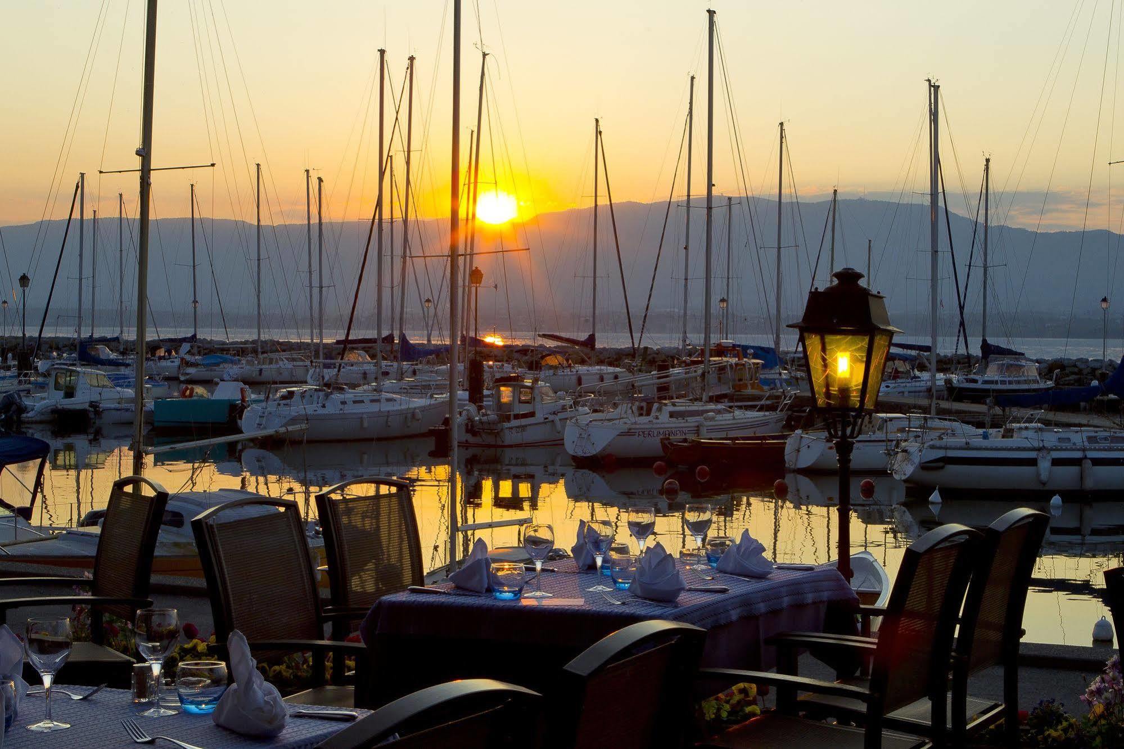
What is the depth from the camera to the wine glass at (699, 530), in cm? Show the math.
Edges: (700, 504), (700, 555)
Physical size across the view: about 22.8 cm
Size in pixels = 555 - 504 = 51 px
Focal length: about 1230 px
Depth = focal length * physical size / size in pixels = 1230 * 22.8 / 51 = 549.9 cm
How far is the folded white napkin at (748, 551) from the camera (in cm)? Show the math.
Edges: (717, 563), (773, 563)
Physical size across the view: about 23.5 cm
Size in pixels = 773 - 717 = 56 px
Depth = focal length * physical size / size in pixels = 1230 * 23.5 / 56 = 516.2 cm
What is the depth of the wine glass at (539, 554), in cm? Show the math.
Edges: (538, 523), (538, 599)
Physical size across the view: about 31.4 cm
Size in pixels = 599 - 523 = 76 px
Depth = focal length * physical size / size in pixels = 1230 * 31.4 / 76 = 508.2 cm
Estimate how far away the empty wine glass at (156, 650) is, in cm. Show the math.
Edges: (157, 608), (157, 717)
Physical size across the view: about 29.7 cm
Size in pixels = 717 - 608 = 109 px
Depth = focal length * physical size / size in pixels = 1230 * 29.7 / 109 = 335.1 cm
